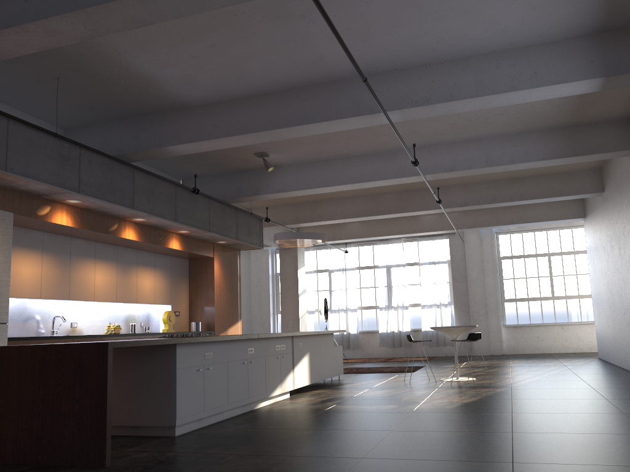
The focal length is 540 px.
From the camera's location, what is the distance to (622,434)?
4.62 meters

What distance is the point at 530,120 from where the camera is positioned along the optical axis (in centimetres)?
819

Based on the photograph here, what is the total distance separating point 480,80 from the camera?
6.08 m

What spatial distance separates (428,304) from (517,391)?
31.1 feet

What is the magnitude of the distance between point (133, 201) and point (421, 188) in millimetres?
6555

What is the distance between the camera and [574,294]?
16.3m

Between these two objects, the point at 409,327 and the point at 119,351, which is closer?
the point at 119,351

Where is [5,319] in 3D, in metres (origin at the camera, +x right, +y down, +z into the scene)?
(-3.64, 0.79, 5.95)

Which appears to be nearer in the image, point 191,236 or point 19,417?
point 19,417

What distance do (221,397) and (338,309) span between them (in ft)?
39.1

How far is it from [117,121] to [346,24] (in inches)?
150

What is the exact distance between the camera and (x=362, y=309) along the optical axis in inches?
707

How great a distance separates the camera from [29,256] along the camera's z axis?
7.03 m

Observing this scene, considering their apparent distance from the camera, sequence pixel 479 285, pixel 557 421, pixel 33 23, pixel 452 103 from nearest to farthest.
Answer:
pixel 33 23
pixel 557 421
pixel 452 103
pixel 479 285

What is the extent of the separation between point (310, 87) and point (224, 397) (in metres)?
3.84

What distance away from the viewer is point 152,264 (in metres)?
9.47

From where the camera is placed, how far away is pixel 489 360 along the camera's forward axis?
14.2 m

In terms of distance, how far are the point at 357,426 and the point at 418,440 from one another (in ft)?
3.15

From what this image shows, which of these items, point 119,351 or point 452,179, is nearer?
point 119,351

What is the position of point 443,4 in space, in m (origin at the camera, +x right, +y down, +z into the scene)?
(0.99, -2.30, 5.14)

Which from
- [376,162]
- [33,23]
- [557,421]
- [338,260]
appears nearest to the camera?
[33,23]

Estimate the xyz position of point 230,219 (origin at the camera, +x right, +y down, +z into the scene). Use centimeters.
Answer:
(-201, -54, 1014)

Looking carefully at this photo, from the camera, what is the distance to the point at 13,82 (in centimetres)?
632
